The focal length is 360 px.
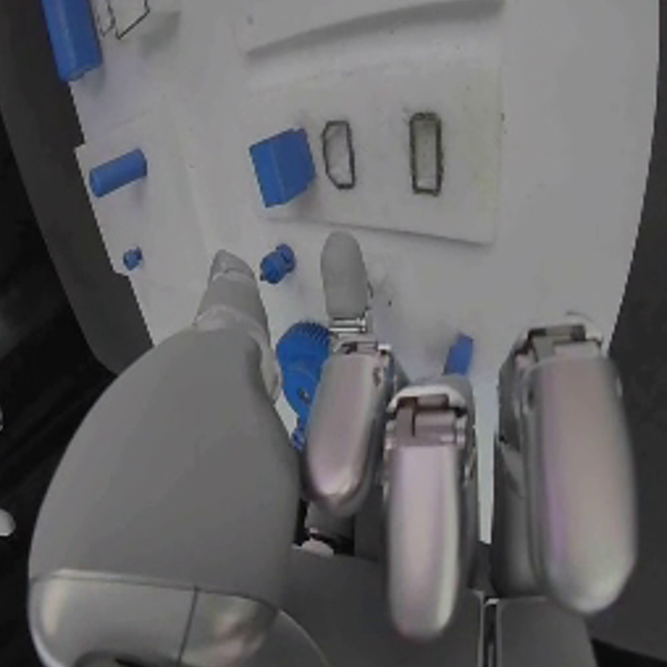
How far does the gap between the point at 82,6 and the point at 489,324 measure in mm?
298

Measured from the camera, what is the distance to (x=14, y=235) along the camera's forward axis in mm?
722

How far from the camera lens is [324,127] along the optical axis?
13.9cm

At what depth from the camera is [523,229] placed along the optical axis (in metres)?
0.124

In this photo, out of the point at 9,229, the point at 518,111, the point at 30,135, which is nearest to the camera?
the point at 518,111

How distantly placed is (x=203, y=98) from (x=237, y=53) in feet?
0.112

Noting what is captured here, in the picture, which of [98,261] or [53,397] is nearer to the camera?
[98,261]

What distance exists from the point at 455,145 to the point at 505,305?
58mm

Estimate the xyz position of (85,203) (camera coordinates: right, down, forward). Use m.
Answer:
(-0.259, -0.113, 0.306)

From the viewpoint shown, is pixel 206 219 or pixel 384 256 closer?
pixel 384 256

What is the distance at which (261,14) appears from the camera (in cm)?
12.7

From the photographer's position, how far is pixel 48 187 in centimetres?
34.9

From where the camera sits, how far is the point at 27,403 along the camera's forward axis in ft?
2.869

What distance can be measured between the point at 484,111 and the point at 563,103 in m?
0.028

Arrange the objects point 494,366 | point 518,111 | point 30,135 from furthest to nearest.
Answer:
point 30,135 → point 494,366 → point 518,111

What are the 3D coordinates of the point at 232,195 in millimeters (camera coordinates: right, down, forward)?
(-58, -65, 196)

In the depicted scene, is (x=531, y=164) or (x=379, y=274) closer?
(x=531, y=164)

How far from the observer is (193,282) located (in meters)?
0.240

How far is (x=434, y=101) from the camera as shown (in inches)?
4.46

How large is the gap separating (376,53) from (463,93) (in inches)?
1.46

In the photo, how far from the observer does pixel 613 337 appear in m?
0.120

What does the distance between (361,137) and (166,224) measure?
0.154 metres

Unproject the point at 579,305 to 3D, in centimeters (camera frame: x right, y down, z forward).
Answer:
(9.8, -0.9, 12.3)
